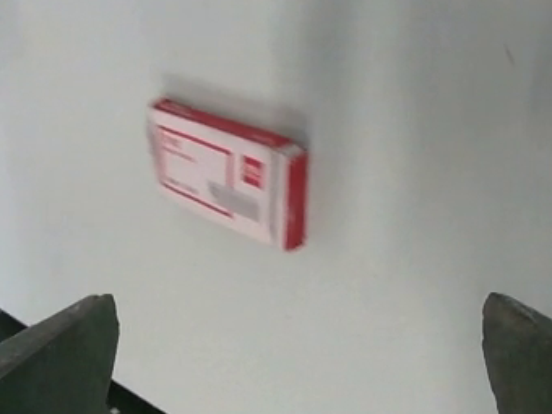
As the crow flies, the surface at [458, 396] to the surface at [117, 406] is 25.5 cm.
From the surface at [17, 304] to the surface at [286, 364] it is 26.9 cm.
From the lens, the surface at [458, 396] is about 20.8 cm away.
The z-distance from the camera to the surface at [117, 406] is 39.7 cm.
The surface at [205, 221] and the surface at [81, 117] sit about 9.0 cm from each other.
The surface at [286, 364] appears at a camera distance of 26.6 cm.
